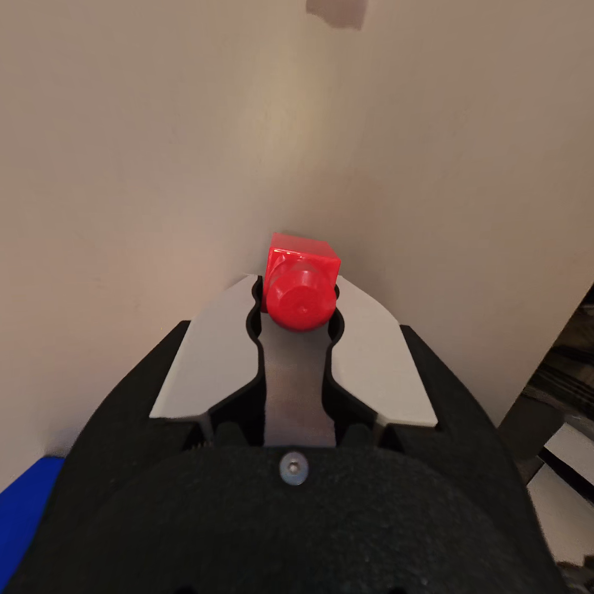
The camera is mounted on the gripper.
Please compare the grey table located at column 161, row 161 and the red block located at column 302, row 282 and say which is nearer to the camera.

The red block.

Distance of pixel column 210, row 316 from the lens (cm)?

About 9.4 cm.

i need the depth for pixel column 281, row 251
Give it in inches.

About 4.1 in.

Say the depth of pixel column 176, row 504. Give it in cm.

About 4.4 cm.

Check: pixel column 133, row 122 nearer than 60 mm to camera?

Nope.

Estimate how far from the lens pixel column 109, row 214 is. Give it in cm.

About 15.5 cm.

